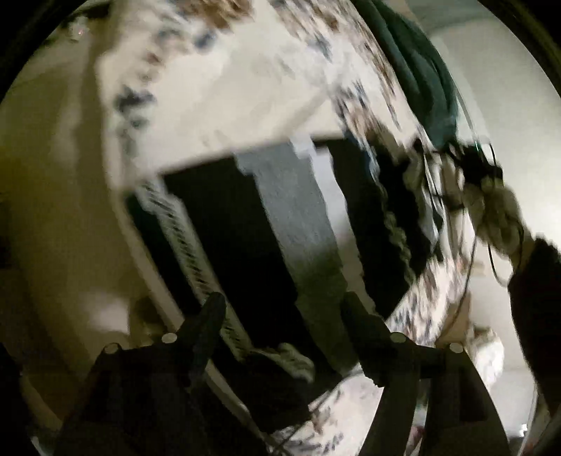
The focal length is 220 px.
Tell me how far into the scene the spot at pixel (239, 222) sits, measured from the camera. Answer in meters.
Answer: 0.190
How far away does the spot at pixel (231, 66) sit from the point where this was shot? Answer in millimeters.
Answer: 194
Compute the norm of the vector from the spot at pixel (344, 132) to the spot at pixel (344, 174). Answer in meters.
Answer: 0.081
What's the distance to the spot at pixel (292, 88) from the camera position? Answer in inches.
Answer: 9.5
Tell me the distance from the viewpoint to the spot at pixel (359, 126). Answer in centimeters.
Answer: 33.9
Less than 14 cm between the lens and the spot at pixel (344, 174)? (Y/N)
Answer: N
